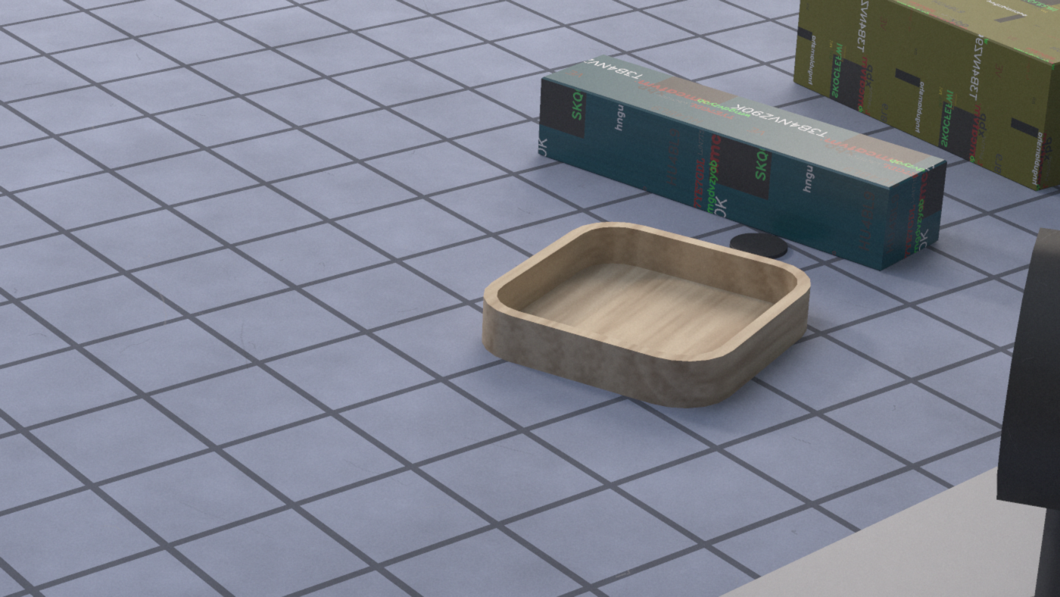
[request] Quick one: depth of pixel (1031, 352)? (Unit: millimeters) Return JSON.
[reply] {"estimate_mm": 693}
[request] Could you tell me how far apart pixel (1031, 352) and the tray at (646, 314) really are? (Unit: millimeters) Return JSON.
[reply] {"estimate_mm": 364}
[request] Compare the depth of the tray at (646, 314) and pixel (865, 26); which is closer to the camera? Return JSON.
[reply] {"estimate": "tray at (646, 314)"}
